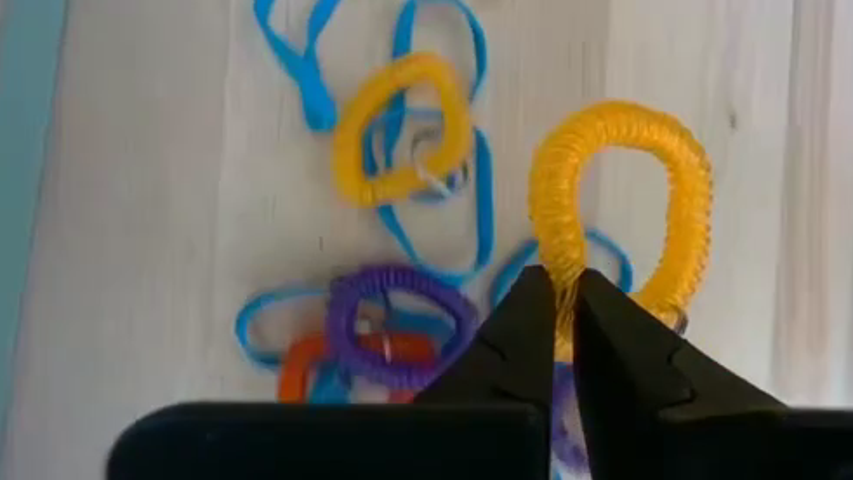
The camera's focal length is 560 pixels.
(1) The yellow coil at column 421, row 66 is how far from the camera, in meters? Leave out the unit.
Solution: 0.194
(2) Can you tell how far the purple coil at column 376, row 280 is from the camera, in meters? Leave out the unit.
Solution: 0.191
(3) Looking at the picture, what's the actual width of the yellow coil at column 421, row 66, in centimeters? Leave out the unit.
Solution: 4.9
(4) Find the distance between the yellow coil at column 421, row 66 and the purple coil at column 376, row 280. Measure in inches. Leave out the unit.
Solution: 2.9
